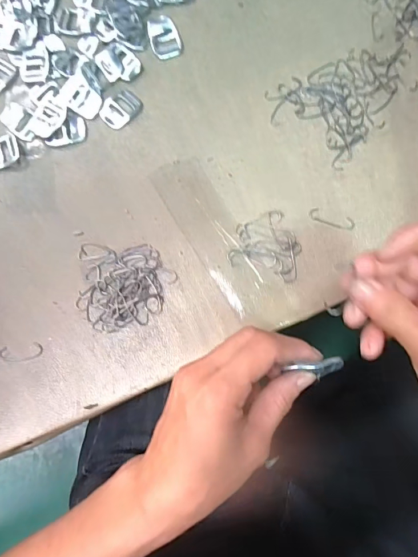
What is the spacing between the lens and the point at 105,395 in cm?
32.7

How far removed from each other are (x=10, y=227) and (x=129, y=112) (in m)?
0.15

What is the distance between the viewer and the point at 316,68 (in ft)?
1.25

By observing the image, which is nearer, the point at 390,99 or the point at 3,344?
the point at 3,344

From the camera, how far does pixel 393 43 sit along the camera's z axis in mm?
384

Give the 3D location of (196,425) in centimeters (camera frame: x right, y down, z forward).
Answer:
(-0.6, 7.6, 20.2)

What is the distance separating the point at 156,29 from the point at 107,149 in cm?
13.4

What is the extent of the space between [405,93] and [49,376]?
41.9cm

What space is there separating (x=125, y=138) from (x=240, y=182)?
11.7 centimetres

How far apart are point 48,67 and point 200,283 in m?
0.26

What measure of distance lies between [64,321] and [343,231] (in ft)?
0.85

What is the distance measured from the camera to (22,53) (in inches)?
15.07

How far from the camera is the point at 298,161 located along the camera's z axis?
14.37 inches

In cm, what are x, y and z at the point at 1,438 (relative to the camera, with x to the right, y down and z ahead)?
(-17.2, 13.3, 32.4)

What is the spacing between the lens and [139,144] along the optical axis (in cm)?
37.0

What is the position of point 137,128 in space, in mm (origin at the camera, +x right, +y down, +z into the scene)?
(-68, -143, 373)

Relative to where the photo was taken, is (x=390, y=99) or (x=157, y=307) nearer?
(x=157, y=307)

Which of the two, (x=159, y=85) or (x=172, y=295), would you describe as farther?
(x=159, y=85)

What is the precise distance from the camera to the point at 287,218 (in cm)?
35.4

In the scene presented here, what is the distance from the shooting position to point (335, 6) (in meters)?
0.40

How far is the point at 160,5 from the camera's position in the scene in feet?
1.30
